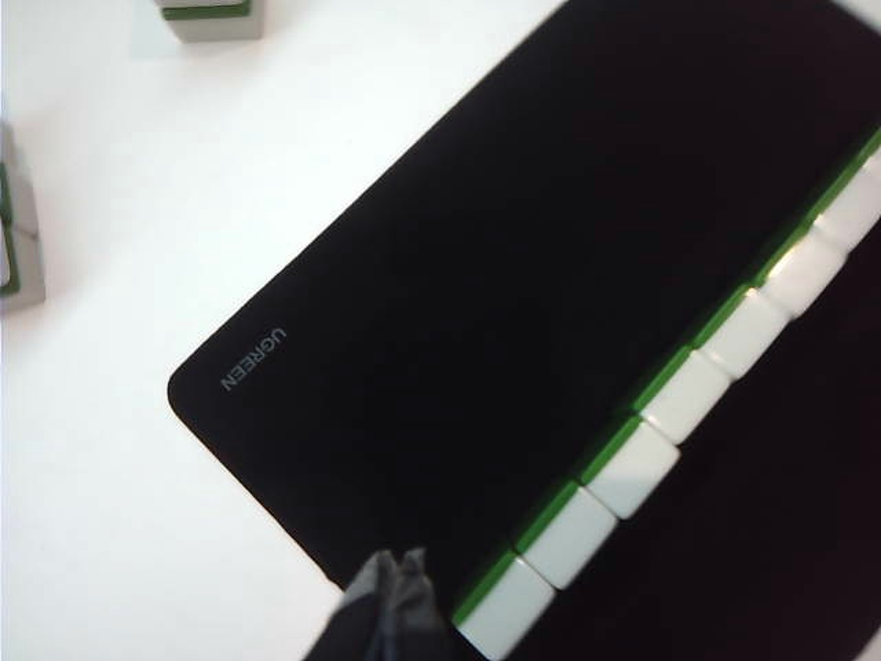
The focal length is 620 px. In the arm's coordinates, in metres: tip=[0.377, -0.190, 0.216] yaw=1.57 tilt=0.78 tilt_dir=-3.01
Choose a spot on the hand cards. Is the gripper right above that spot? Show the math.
Hand cards: pixel (682, 394)
Where the gripper would land: (479, 531)
Offset right in the picture ≈ 0.076 m
Offset up in the picture ≈ 0.051 m
Picture right, in the arm's axes = (cos(yaw), sin(yaw)) = (cos(1.57), sin(1.57)) = (0.001, 1.000)
Picture up, in the arm's axes = (-sin(yaw), cos(yaw)) = (-1.000, 0.001)
Move = offset right × picture right + offset up × picture up = 0.076 × (0.001, 1.000) + 0.051 × (-1.000, 0.001) = (-0.051, 0.076) m
Target = tip + move = (0.377, -0.190) + (-0.051, 0.076) = (0.326, -0.114) m
Length of the move = √((-0.051)² + 0.076²) = 0.092 m
Lined up (within 0.02 m)? 0.092 ≥ 0.02, so no
